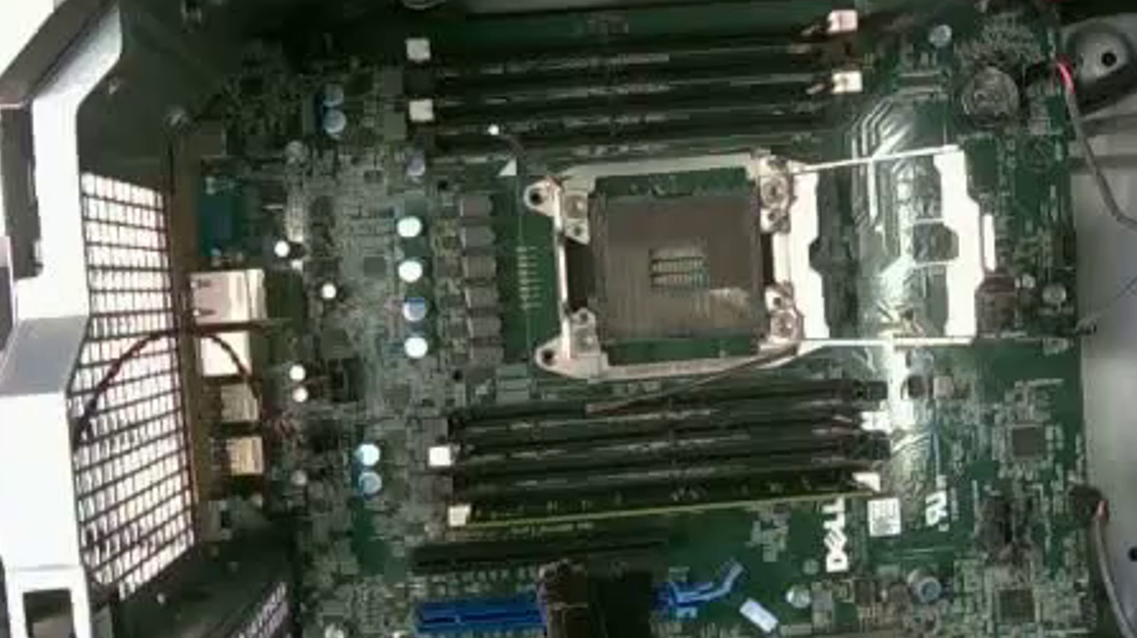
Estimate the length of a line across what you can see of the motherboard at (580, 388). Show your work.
Physical span ≈ 30.3 cm
Endpoints: (207, 405), (1076, 367)
Span in the image = √((1076 - 207)² + (405 - 367)²) = 870 px
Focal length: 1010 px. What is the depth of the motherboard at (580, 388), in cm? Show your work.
Distance from the camera = focal length · physical span / span in the image = 1010 · 30.3 / 870 = 35.2 cm
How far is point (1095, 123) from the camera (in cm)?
37.0
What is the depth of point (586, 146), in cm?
34.9
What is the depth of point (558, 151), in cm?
34.9
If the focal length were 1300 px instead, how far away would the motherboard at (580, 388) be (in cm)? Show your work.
Distance from the camera = focal length · physical span / span in the image = 1300 · 30.3 / 870 = 45.3 cm
